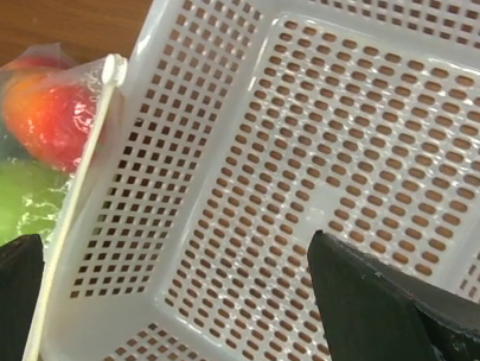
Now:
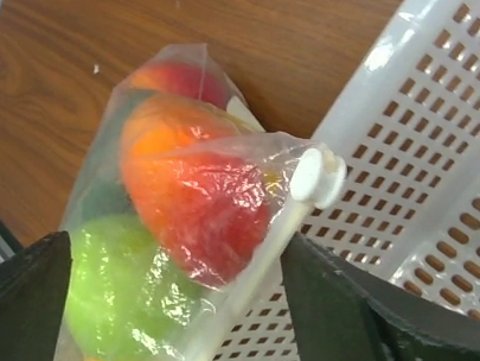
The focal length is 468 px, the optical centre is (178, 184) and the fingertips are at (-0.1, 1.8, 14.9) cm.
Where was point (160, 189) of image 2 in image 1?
[31, 109]
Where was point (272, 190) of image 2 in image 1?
[95, 89]
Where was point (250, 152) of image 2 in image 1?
[81, 72]
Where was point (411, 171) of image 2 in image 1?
[198, 96]
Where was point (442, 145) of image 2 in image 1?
[213, 77]
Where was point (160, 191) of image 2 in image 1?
[31, 111]
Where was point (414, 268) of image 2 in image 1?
[211, 189]
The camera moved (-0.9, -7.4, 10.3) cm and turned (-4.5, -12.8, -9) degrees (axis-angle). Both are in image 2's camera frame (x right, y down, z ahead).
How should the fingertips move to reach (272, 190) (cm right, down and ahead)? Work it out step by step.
Match in image 1: (95, 89)
Lens distortion: small
Corrected for the turn = (95, 89) rotated by (4.5, 12.8, 9) degrees = (218, 48)
Shift in y = 48 - 190 = -142 px
Pixels from centre = 48 - 184 = -136 px
Depth = (focal length * move down - pixels from centre * move ahead) / shift = (468 * (-7.4) - (-136) * 10.3) / (-142) = (-3463.2 - (-1400.8)) / (-142) = -2062.4 / (-142) = 14.5 cm
Right of the camera = (x - centre x) * depth / focal length = (272 - 178) * 14.5 / 468 = 2.9 cm
Down from the camera = (y - centre y) * depth / focal length = (190 - 184) * 14.5 / 468 = 0.2 cm
Offset = (right, down, depth) - fingertips = (2.9, 0.2, 14.5) - (-0.1, 1.8, 14.9) = (3.0, -1.6, -0.4) cm
Would closing now pinch that exact spot? maybe
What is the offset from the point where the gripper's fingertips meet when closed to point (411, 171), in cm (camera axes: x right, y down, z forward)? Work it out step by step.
Match in image 1: (198, 96)
Lens distortion: small
Corrected for the turn = (198, 96) rotated by (4.5, 12.8, 9) degrees = (324, 66)
Shift in y = 66 - 171 = -105 px
Pixels from centre = 66 - 184 = -118 px
Depth = (focal length * move down - pixels from centre * move ahead) / shift = (468 * (-7.4) - (-118) * 10.3) / (-105) = (-3463.2 - (-1215.4)) / (-105) = -2247.8 / (-105) = 21.4 cm
Right of the camera = (x - centre x) * depth / focal length = (411 - 178) * 21.4 / 468 = 10.7 cm
Down from the camera = (y - centre y) * depth / focal length = (171 - 184) * 21.4 / 468 = -0.6 cm
Offset = (right, down, depth) - fingertips = (10.7, -0.6, 21.4) - (-0.1, 1.8, 14.9) = (10.8, -2.4, 6.5) cm
Would closing now pinch that exact spot? no
